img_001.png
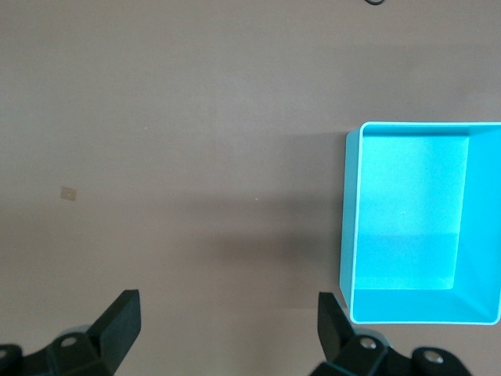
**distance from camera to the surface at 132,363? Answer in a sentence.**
Looking through the camera, the surface at 132,363 is about 61.6 cm away.

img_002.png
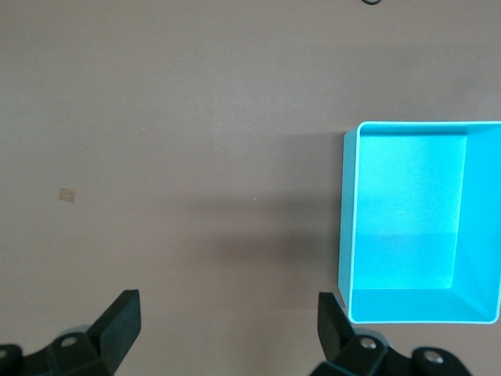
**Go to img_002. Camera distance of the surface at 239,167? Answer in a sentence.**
The surface at 239,167 lies at roughly 55.3 cm from the camera.

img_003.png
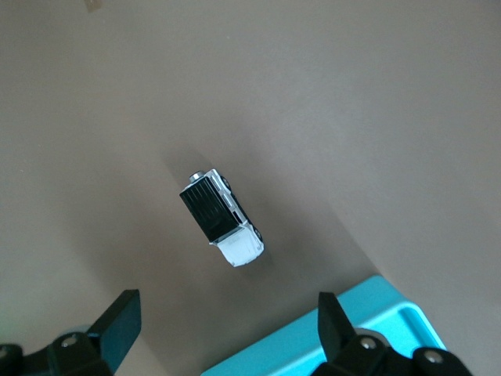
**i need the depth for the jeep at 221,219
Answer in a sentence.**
The camera sees the jeep at 221,219 at a depth of 36.3 cm.

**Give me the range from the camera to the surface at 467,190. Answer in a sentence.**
Along the camera's viewing axis, the surface at 467,190 is 36.5 cm out.

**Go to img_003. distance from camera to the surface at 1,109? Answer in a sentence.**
From the lens, the surface at 1,109 is about 43.4 cm away.

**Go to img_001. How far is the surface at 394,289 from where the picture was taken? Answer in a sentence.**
Looking through the camera, the surface at 394,289 is about 58.0 cm away.

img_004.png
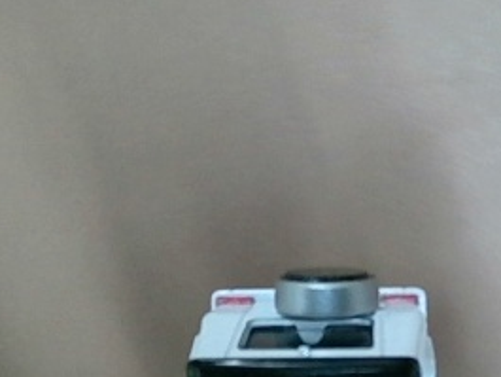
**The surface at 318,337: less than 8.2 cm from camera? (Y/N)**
N

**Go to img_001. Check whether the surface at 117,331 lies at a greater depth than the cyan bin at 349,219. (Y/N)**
N

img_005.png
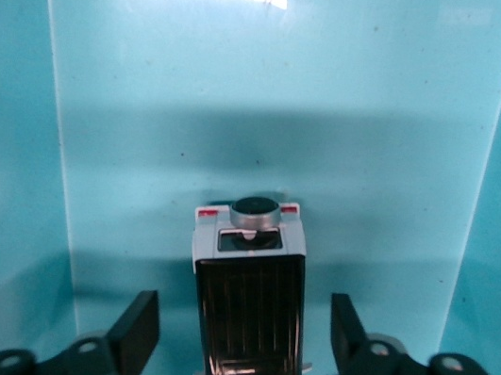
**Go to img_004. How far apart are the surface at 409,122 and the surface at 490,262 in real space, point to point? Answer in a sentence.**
Measured in 3D, the distance from the surface at 409,122 to the surface at 490,262 is 5.3 cm.

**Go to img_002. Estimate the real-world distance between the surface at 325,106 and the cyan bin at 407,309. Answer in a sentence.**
The straight-line distance between the surface at 325,106 and the cyan bin at 407,309 is 37.9 cm.

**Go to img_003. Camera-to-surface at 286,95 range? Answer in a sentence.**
The distance from the camera to the surface at 286,95 is 38.1 cm.

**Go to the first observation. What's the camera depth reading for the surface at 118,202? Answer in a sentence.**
The surface at 118,202 is at a depth of 56.7 cm.

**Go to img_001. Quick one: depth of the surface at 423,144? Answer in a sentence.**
The camera's distance to the surface at 423,144 comes out to 53.9 cm.

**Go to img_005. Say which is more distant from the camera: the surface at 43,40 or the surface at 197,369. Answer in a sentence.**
Between the surface at 43,40 and the surface at 197,369, the more distant from the lens is the surface at 197,369.

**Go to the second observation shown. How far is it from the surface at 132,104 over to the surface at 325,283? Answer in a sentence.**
The actual distance between the surface at 132,104 and the surface at 325,283 is close to 49.0 cm.

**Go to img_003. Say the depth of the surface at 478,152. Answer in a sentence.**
From where the picture was taken, the surface at 478,152 is about 35.9 cm away.

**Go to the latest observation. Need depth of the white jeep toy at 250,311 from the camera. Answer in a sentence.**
The scene depth at the white jeep toy at 250,311 is 15.5 cm.

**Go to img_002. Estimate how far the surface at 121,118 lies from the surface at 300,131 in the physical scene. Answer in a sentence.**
The vector from the surface at 300,131 to the surface at 121,118 has a length of 32.4 cm.

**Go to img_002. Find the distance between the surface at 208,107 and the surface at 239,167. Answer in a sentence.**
Between the surface at 208,107 and the surface at 239,167, the distance is 12.2 cm.

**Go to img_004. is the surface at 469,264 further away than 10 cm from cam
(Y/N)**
Y

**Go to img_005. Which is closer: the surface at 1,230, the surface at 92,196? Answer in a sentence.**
Of the surface at 1,230 and the surface at 92,196, nearest the camera position is the surface at 1,230.

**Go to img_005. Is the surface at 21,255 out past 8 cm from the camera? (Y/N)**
Y

